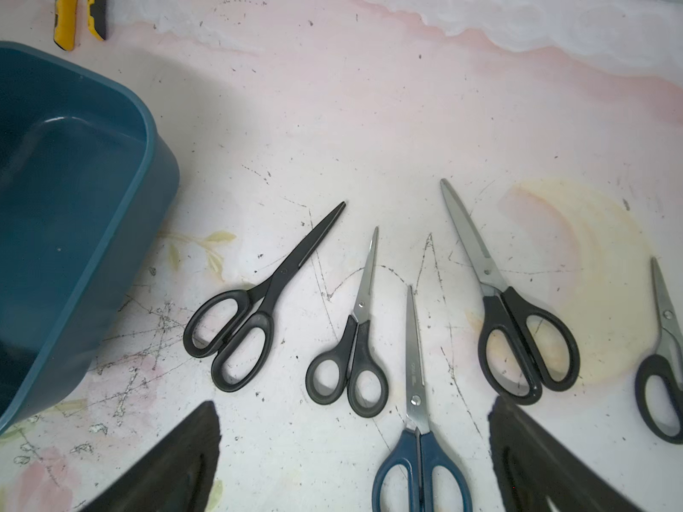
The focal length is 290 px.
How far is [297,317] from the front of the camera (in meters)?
0.245

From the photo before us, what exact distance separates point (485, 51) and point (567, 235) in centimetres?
17.6

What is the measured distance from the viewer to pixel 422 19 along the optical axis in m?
0.280

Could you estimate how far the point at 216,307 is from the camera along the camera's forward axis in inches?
10.14

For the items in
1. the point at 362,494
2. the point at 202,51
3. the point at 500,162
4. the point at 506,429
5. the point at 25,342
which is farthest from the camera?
the point at 202,51

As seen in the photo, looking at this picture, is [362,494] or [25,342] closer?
[362,494]

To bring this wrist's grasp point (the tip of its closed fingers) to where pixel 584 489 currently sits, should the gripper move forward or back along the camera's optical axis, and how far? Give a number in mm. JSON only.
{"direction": "back", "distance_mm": 37}

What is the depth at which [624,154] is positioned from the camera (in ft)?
0.744

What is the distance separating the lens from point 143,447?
24.4 centimetres

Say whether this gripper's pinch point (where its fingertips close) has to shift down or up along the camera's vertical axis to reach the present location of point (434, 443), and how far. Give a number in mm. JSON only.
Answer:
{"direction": "down", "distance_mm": 76}

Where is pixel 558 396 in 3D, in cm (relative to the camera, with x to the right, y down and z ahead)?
(15.8, 9.5, 20.4)

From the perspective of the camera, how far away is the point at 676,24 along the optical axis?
24.0 centimetres

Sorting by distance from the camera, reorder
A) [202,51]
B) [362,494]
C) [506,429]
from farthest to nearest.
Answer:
[202,51], [362,494], [506,429]

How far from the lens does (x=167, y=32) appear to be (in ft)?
1.079

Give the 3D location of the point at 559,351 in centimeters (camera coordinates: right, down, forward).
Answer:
(16.2, 6.6, 20.9)

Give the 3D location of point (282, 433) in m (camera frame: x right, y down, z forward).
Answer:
(-0.046, 0.130, 0.230)

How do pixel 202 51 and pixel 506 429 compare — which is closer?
pixel 506 429

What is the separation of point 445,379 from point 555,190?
0.170 meters

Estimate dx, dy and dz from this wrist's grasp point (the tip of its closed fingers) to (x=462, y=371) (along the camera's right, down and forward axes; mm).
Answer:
(89, 33, 121)

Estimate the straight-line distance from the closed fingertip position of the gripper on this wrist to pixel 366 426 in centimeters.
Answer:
14.6

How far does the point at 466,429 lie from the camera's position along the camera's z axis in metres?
0.211

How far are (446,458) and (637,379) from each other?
0.144 metres

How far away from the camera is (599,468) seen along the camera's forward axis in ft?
0.632

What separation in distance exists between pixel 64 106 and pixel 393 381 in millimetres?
392

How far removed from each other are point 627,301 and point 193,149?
394 mm

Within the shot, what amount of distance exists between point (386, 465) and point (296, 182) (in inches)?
8.85

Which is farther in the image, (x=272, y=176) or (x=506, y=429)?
(x=272, y=176)
